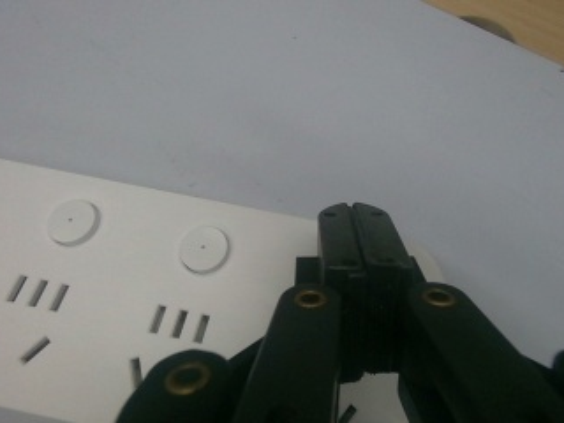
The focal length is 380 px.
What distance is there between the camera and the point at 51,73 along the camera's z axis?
0.187 meters

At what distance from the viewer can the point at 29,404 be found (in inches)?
3.87

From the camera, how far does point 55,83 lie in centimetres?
18.5

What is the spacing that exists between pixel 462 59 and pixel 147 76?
15.6 cm

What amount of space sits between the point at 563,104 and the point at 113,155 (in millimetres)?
209

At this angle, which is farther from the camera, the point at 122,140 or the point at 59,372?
the point at 122,140

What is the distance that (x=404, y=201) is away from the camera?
0.156m

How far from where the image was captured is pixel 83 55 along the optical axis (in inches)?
7.55

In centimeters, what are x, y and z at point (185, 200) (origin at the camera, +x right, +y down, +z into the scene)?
(-3.0, -0.4, 12.3)

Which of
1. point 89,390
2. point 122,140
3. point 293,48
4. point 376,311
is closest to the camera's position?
point 376,311

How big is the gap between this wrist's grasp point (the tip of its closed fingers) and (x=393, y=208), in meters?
0.053

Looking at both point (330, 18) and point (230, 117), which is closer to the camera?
point (230, 117)

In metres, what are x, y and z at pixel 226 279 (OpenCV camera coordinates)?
(-0.016, 0.019, 0.110)

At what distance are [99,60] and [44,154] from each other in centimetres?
5.5

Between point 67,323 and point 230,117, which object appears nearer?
point 67,323

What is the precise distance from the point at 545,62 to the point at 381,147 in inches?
4.10

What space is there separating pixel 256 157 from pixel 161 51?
78 mm

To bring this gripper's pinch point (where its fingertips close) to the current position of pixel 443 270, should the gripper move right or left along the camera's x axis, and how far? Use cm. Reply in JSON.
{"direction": "right", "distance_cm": 4.6}

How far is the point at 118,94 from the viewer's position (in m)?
0.181

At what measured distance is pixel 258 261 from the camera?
112 mm

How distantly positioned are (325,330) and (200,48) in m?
0.170

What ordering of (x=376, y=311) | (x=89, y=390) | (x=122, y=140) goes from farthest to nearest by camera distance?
(x=122, y=140), (x=89, y=390), (x=376, y=311)

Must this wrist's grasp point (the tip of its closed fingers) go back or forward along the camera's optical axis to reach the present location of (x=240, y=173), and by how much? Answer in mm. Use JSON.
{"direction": "forward", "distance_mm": 51}

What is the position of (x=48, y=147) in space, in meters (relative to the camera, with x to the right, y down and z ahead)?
(-0.100, -0.028, 0.170)

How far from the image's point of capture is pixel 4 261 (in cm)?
11.5

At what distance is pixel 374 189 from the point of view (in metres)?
0.158

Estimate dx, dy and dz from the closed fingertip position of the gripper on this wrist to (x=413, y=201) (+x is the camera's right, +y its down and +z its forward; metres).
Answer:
(0.038, -0.013, 0.044)
